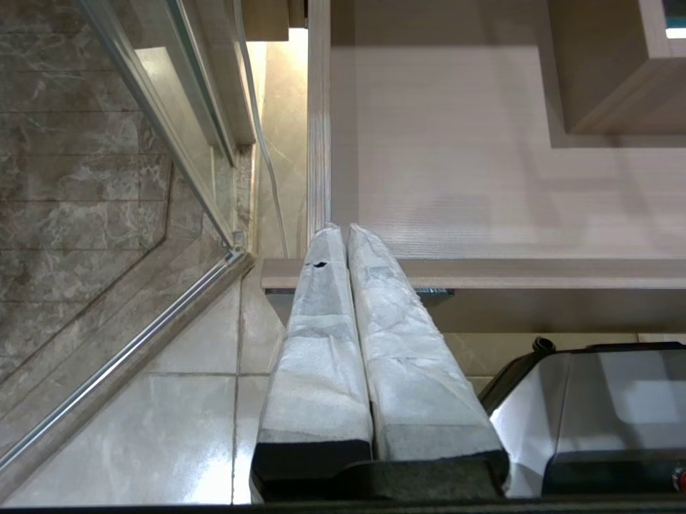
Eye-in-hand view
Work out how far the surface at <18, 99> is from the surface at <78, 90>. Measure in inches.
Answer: 3.6 inches.
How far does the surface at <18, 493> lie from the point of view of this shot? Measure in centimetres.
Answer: 54.1 centimetres.
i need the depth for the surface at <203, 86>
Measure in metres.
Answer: 0.483 metres.
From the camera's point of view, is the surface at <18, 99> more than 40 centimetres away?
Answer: Yes.
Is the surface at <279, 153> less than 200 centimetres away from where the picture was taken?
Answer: Yes.
